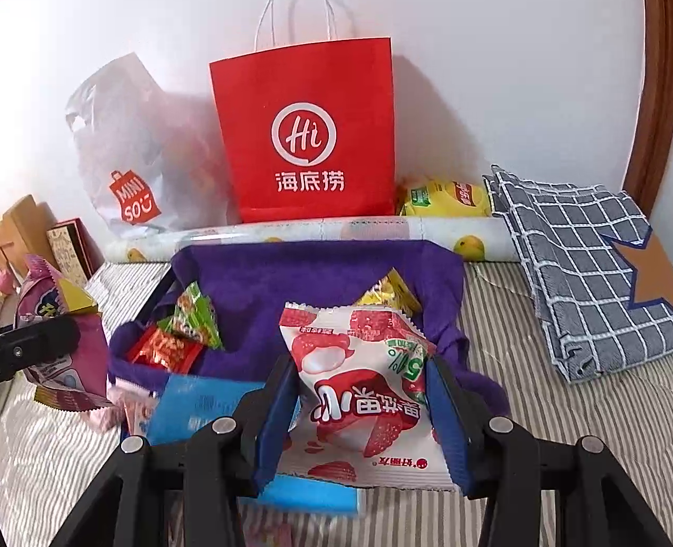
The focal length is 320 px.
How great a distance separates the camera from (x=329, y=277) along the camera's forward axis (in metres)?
0.385

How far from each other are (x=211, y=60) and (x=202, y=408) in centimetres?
49.0

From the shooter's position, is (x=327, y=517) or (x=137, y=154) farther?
(x=137, y=154)

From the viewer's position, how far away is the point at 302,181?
419 mm

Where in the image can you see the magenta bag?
[67, 361]

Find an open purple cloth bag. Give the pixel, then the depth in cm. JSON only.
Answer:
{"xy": [313, 278], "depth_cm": 38.7}

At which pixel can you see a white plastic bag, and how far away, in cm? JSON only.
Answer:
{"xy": [141, 163], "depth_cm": 37.8}

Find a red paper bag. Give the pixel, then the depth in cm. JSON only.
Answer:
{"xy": [308, 137], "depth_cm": 37.7}

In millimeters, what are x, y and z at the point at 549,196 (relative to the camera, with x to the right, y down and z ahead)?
(305, -114, 383)

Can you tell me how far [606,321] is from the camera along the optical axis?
246 millimetres

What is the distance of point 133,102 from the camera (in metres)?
0.330

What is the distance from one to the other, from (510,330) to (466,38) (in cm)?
40.2

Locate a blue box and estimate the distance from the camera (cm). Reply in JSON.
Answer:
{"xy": [193, 410], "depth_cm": 19.6}

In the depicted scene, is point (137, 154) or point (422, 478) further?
point (137, 154)

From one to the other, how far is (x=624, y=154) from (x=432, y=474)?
24.94 inches

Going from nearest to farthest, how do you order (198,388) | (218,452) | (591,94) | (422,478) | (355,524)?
(218,452), (422,478), (355,524), (198,388), (591,94)

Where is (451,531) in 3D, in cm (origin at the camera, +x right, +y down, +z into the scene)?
(7.6, 17.9, 15.9)

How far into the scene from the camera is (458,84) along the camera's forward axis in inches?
15.47

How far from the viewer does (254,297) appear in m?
0.373

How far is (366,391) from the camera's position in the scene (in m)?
0.098

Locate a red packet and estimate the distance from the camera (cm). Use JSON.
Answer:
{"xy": [164, 350], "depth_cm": 28.3}

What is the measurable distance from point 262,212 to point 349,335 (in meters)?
0.380

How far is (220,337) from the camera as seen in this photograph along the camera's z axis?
30.8 cm
